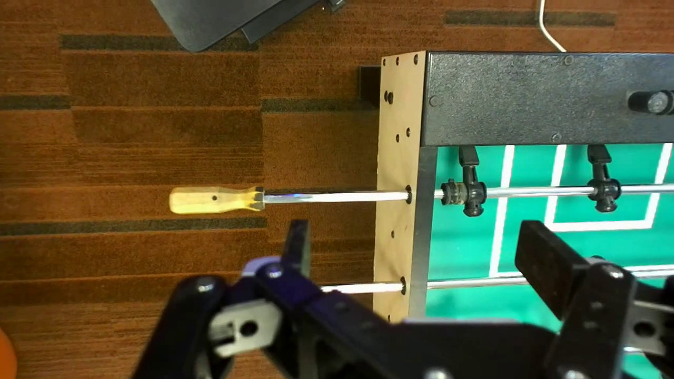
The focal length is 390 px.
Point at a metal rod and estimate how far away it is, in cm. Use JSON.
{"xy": [361, 287], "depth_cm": 60.5}
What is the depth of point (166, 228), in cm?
156.0
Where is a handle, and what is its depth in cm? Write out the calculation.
Pixel: (192, 200)
Edges: (169, 201), (262, 199)
Apparent size = sqrt((262 - 169)^2 + (201 - 199)^2) = 93 px
Actual size ≈ 13.0 cm
Depth = focal length * actual size / apparent size = 390 * 13.0 / 93 = 54.5 cm
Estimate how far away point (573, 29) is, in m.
1.410
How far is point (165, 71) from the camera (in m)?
1.364
